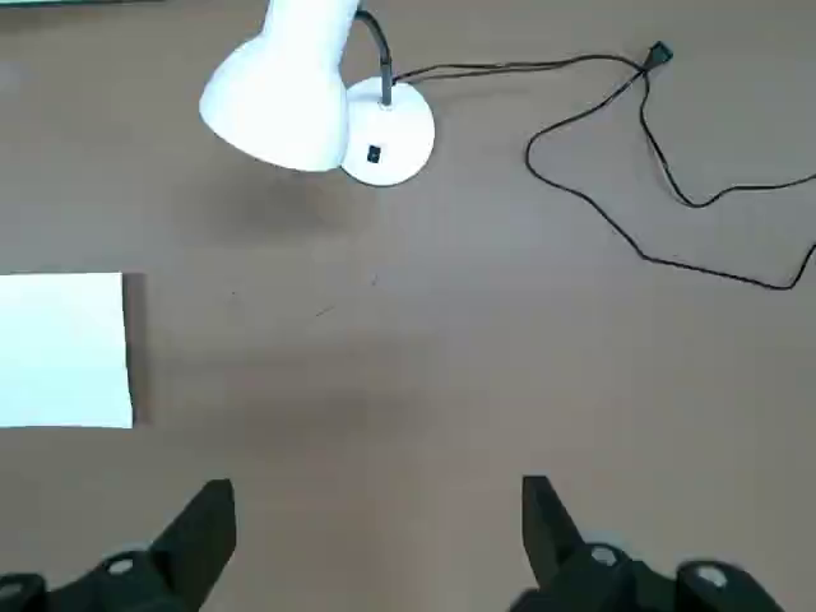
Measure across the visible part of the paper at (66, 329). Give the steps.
Actual span ≈ 20.9 cm
Opposite edges: (66, 274), (66, 425)
Apparent span = 425 - 274 = 151 px
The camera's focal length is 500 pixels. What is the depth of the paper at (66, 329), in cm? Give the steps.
Depth = focal length * actual span / apparent span = 500 * 20.9 / 151 = 69.2 cm
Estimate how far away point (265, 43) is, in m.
0.333
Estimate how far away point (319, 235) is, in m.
0.664
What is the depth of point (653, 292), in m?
0.665
